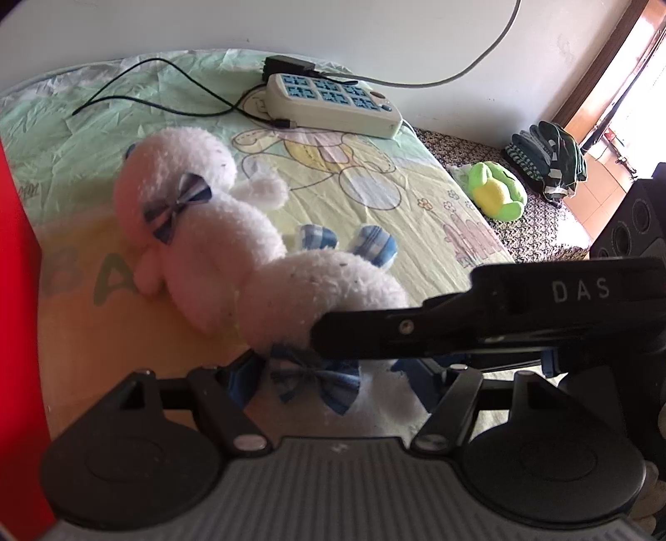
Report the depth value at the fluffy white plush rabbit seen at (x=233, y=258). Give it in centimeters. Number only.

14.0

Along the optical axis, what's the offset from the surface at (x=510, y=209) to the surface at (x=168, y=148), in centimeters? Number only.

-43.5

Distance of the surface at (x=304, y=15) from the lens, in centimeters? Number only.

40.1

